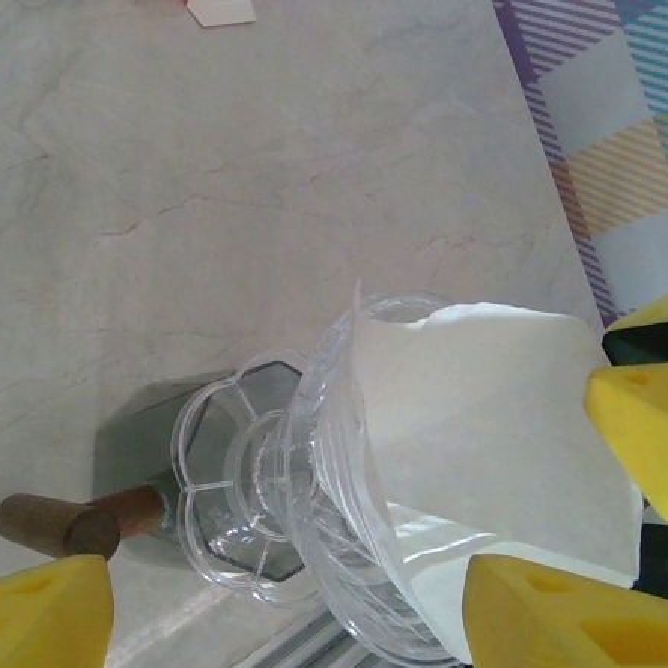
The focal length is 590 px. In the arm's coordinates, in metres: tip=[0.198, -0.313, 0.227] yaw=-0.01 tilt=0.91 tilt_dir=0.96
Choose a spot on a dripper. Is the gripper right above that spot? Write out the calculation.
Dripper: at (264, 513)
Going straight down, the gripper lands at: (36, 547)
Offset right in the image ≈ 0.063 m
Offset up in the image ≈ 0.012 m
Image right, in the arm's axes = (cos(yaw), sin(yaw)) = (cos(-0.01), sin(-0.01)) = (1.000, -0.010)
Image up, in the arm's axes = (-sin(yaw), cos(yaw)) = (0.010, 1.000)
Move = offset right * image right + offset up * image up = 0.063 * (1.000, -0.010) + 0.012 * (0.010, 1.000) = (0.063, 0.011) m
New position = tip + move = (0.198, -0.313) + (0.063, 0.011) = (0.261, -0.302) m
Distance to move = sqrt(0.063^2 + 0.011^2) = 0.064 m
Lined up (within 0.02 m)? 0.064 >= 0.02, so no
